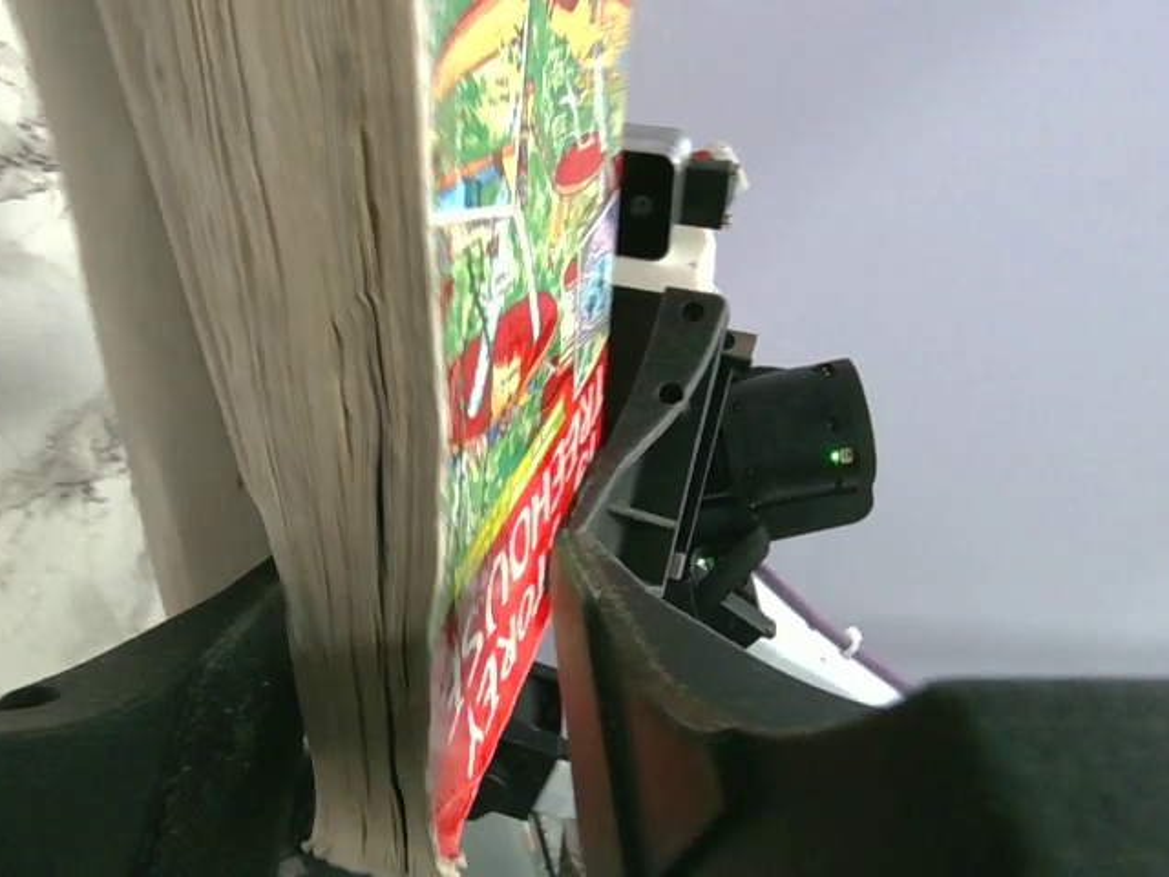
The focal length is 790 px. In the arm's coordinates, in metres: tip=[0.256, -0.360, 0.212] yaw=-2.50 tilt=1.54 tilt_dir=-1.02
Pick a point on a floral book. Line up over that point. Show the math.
Floral book: pixel (525, 53)
Spot straight below the gripper: (438, 547)
Gap right in the image: about -0.057 m, after correcting for the viewing angle (in raw pixels, the point is right of the landing spot)
Gap up in the image: about 0.055 m
Image right, in the arm's axes = (cos(yaw), sin(yaw)) = (cos(-2.50), sin(-2.50)) = (-0.801, -0.598)
Image up, in the arm's axes = (-sin(yaw), cos(yaw)) = (0.598, -0.801)
Move = gap right * image right + gap up * image up = -0.057 * (-0.801, -0.598) + 0.055 * (0.598, -0.801) = (0.079, -0.010) m
Goal = tip + move = (0.256, -0.360) + (0.079, -0.010) = (0.335, -0.370) m
Distance to move = sqrt(0.079^2 + (-0.010)^2) = 0.080 m
Already lined up (within 0.02 m)? 0.080 >= 0.02, so no
